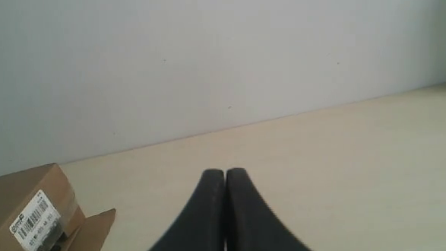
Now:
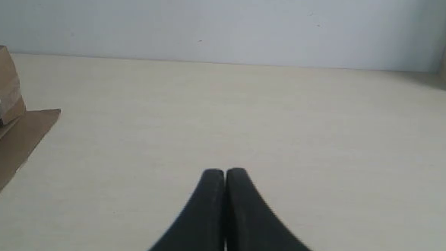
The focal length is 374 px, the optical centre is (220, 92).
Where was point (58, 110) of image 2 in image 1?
[114, 210]
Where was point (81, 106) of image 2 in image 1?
[133, 200]
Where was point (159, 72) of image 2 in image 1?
[197, 148]
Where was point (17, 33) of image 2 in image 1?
[64, 146]
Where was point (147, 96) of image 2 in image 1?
[190, 175]
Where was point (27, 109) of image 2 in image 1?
[86, 216]
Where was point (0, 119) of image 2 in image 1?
[63, 233]
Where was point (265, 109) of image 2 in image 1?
[306, 160]
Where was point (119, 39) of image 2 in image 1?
[155, 127]
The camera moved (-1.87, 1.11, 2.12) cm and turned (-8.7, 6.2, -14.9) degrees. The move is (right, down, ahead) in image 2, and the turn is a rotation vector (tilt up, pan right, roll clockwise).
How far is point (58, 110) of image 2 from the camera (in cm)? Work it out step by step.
Same point in image 1: (114, 210)
Lens distortion: small
With the camera's turn undone = (114, 210) rotated by (8.7, -6.2, 14.9) degrees = (53, 118)
Shift in y = 118 - 110 = 8 px, too small to triangulate
Depth ≈ 54.0 cm
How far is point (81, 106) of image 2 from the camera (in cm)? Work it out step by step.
Same point in image 1: (133, 200)
Lens distortion: small
With the camera's turn undone = (133, 200) rotated by (8.7, -6.2, 14.9) degrees = (74, 113)
Shift in x = 74 - 81 = -7 px, too small to triangulate
Depth ≈ 55.8 cm
